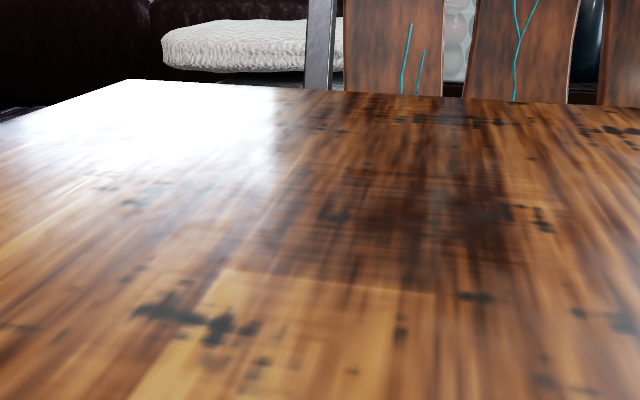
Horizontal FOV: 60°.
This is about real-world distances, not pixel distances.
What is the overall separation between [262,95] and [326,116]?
0.099 m

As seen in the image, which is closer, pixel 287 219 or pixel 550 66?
pixel 287 219

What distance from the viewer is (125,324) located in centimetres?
18.9

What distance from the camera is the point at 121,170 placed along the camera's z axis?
0.331 meters

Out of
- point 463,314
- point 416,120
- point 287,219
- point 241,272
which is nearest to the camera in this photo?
point 463,314

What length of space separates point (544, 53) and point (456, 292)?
1.548 feet

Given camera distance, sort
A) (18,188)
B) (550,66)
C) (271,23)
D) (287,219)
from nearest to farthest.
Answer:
(287,219) < (18,188) < (550,66) < (271,23)

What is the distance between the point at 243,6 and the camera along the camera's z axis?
1680 mm

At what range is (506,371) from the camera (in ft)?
0.558

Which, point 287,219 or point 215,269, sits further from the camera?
point 287,219

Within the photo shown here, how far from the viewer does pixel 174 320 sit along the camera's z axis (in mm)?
192

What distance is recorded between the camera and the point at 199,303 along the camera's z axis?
0.662ft

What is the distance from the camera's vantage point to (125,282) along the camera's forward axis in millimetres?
214

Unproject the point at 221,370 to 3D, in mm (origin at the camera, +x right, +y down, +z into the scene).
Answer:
(-30, 52, 169)

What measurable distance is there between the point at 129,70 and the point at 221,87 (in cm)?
140.0

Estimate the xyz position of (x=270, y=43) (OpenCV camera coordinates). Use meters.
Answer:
(-0.107, -0.337, 1.195)

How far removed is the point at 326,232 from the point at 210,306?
7.5 centimetres

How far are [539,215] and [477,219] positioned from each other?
33 millimetres

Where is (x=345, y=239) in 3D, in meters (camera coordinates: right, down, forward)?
(0.012, 0.018, 0.251)

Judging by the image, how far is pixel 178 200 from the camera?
0.290 m

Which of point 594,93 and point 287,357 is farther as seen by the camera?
point 594,93

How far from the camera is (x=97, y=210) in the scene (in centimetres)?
27.7

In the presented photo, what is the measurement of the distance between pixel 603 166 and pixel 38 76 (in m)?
1.966
